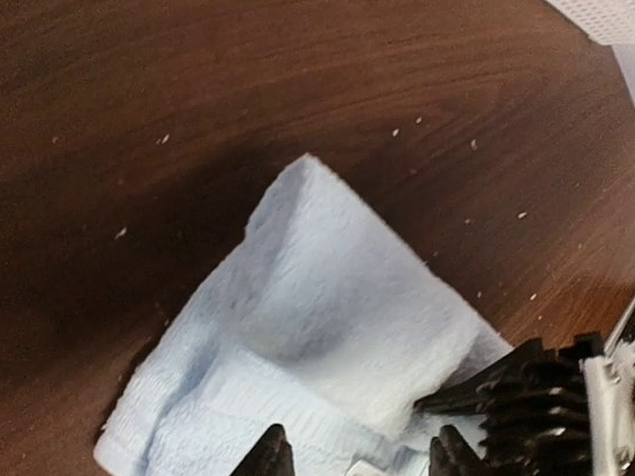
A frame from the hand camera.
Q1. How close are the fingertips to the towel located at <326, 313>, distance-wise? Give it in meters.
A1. 0.069 m

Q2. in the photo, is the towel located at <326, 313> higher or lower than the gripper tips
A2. higher

